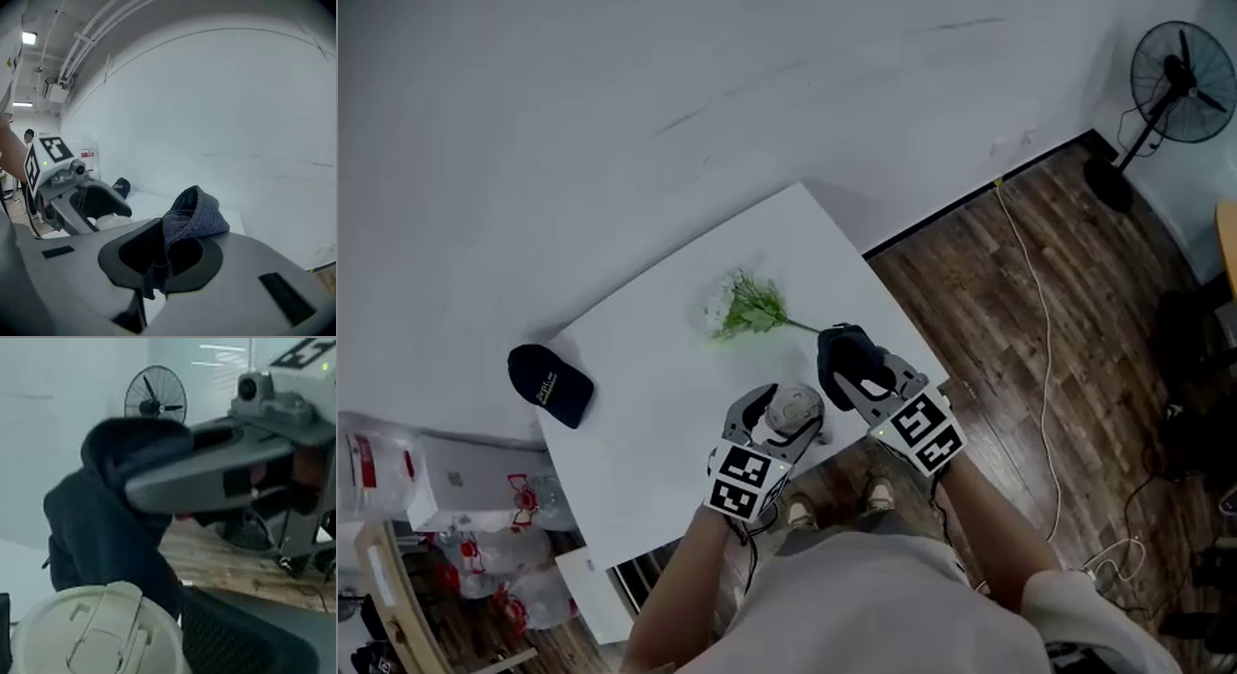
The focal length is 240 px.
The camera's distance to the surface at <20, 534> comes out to 36 inches.
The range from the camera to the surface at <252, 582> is 70 inches.
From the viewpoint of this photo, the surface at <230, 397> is 97 inches away.
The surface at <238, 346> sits 90 inches from the camera.
